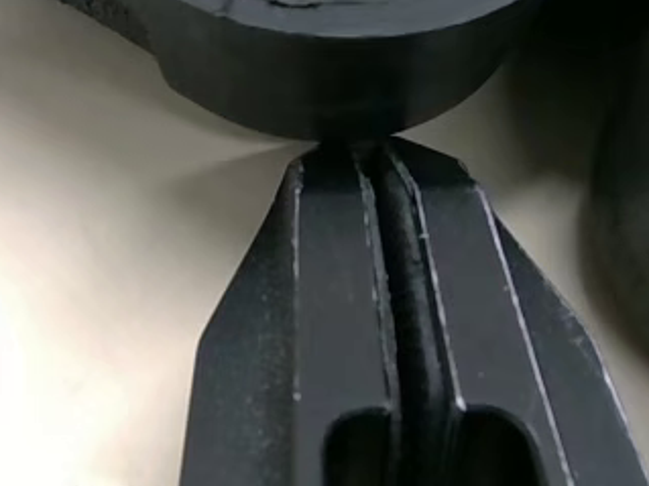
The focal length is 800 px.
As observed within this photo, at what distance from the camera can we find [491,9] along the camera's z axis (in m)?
0.073

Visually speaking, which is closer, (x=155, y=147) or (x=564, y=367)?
(x=564, y=367)

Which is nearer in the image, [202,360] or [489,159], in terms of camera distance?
[202,360]

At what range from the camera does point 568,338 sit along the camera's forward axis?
6.5cm

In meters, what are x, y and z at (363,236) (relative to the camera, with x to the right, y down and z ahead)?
(0.003, -0.001, 0.071)

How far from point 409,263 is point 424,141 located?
42 millimetres

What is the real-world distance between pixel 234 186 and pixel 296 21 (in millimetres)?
37

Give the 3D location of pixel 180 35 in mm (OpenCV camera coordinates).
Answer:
(-15, -21, 82)

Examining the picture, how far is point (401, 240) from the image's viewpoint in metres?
0.074

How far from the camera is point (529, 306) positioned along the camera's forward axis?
0.067 metres

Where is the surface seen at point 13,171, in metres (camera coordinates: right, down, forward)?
(-0.042, -0.010, 0.108)

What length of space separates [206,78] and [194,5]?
0.041 ft

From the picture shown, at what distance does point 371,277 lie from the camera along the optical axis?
0.066 m

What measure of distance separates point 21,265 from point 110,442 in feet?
0.086

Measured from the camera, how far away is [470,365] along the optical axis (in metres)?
0.061

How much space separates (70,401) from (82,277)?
0.016 m

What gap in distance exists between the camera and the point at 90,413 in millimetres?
97

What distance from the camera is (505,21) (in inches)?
3.03

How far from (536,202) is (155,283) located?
50mm

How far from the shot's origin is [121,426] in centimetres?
9.6
